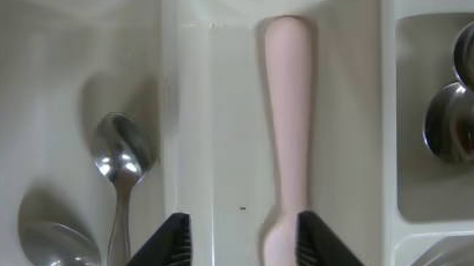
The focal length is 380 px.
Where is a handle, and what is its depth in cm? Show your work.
Position in the image: (287, 34)
Edge pixels: (289, 17), (289, 214)
Apparent size = 214 - 17 = 197 px
True size ≈ 9.7 cm
Depth = focal length * true size / apparent size = 380 * 9.7 / 197 = 18.7 cm
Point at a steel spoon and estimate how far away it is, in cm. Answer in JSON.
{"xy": [62, 252], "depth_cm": 16.4}
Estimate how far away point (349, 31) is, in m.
0.15
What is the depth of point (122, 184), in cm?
18.0
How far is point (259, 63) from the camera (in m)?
0.19
